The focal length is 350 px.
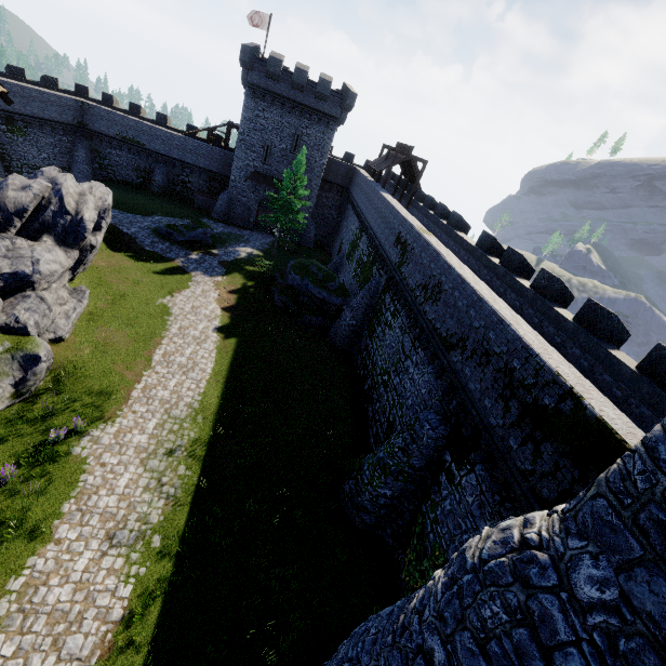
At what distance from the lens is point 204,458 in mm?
14605

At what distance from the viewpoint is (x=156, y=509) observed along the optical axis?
12370 millimetres

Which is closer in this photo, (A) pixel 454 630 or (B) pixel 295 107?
(A) pixel 454 630

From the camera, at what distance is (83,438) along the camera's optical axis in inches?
535

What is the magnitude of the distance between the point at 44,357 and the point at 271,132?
32.8 meters

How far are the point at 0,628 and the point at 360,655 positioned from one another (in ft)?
30.2

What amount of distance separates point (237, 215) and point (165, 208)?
25.2 feet

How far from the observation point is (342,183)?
42.9 meters

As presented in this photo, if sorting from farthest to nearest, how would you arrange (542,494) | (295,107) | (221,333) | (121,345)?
(295,107) > (221,333) > (121,345) > (542,494)

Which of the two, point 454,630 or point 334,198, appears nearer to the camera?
point 454,630

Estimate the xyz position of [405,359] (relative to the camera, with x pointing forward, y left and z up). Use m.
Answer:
(17.27, -3.67, -1.32)

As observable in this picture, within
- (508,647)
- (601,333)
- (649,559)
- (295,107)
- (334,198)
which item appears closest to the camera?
(649,559)

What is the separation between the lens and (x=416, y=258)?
17.8 m

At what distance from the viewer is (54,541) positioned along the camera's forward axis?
10.6 metres

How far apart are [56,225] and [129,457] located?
12678mm

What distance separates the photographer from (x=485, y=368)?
10689 mm

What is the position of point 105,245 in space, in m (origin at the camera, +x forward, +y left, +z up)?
(25.73, 16.76, 6.43)

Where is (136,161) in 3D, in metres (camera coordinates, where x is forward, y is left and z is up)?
(41.34, 23.22, 20.33)

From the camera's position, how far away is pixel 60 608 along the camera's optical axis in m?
9.46

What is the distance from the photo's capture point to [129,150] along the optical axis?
40627 mm

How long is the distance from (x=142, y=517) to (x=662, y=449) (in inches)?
555

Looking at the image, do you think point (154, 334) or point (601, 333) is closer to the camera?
point (601, 333)

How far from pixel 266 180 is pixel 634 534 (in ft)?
139
